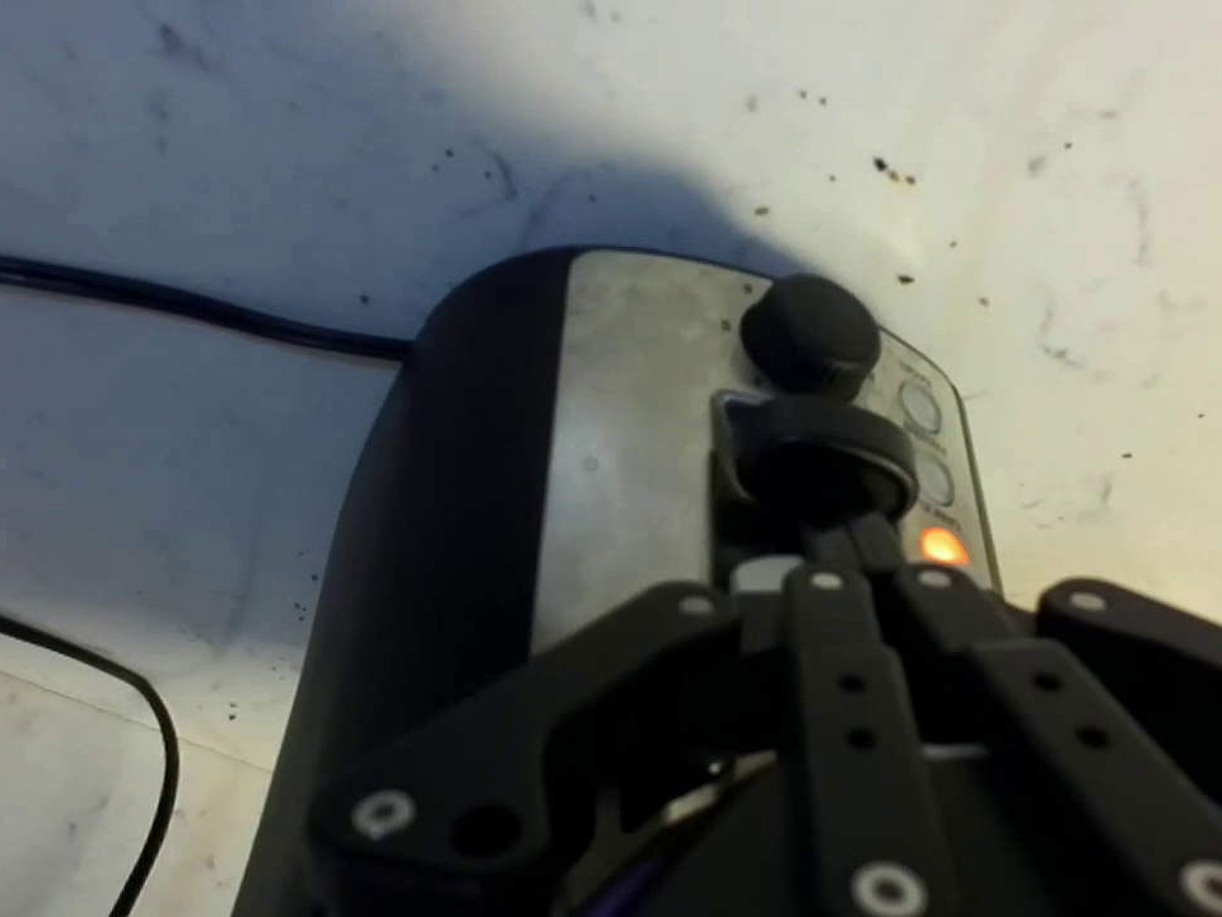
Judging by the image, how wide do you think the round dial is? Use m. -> About 0.027 m
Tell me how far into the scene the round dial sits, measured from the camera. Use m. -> About 0.186 m
